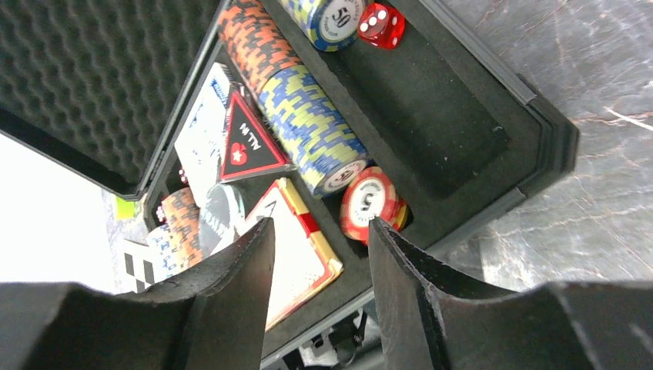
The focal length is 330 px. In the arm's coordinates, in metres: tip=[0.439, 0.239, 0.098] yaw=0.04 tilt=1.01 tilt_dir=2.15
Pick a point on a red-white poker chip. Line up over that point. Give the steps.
Red-white poker chip: at (370, 200)
Where the gripper would land: (362, 214)
Gap right in the picture ≈ 0.004 m
Gap up in the picture ≈ 0.008 m
Picture right, in the arm's axes = (cos(yaw), sin(yaw)) = (cos(0.04), sin(0.04)) = (0.999, 0.040)
Picture up, in the arm's axes = (-sin(yaw), cos(yaw)) = (-0.040, 0.999)
Move = gap right × picture right + gap up × picture up = 0.004 × (0.999, 0.040) + 0.008 × (-0.040, 0.999) = (0.004, 0.008) m
New position = tip + move = (0.439, 0.239) + (0.004, 0.008) = (0.443, 0.247) m
Length of the move = √(0.004² + 0.008²) = 0.009 m
Lined up before the move (within 0.02 m)? 0.009 < 0.02, so yes
